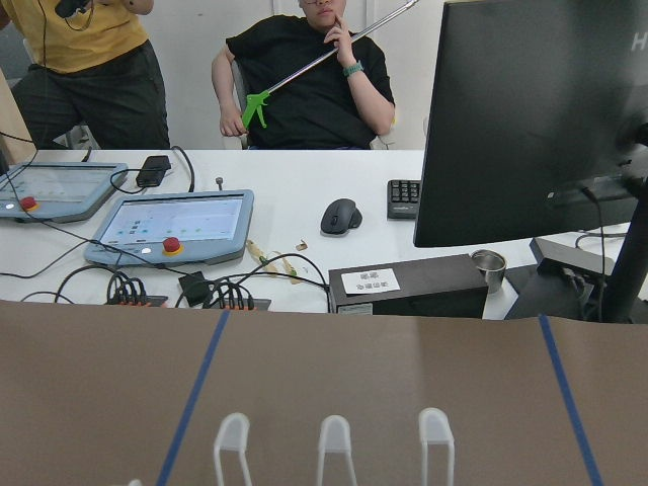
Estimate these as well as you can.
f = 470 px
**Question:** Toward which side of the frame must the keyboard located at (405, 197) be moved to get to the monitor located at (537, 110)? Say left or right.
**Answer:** right

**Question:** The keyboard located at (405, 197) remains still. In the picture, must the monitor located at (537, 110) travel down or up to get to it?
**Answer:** down

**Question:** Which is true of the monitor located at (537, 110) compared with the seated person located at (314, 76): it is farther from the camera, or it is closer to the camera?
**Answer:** closer

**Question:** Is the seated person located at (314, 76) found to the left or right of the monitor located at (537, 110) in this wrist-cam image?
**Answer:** left

